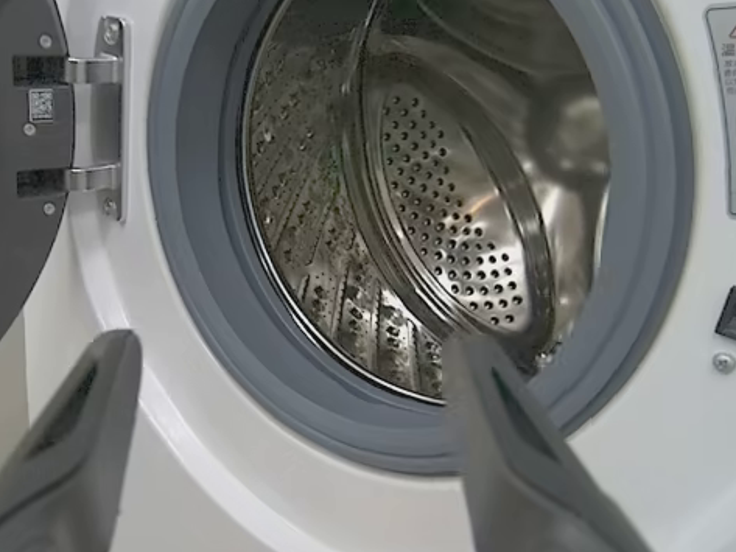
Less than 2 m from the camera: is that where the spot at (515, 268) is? Yes.
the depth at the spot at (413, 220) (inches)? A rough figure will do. That's 31 in.
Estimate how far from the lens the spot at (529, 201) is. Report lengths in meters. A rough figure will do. Looks like 0.75 m.
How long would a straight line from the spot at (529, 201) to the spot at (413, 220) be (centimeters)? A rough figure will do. My estimate is 11 cm.
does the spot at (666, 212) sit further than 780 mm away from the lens No.
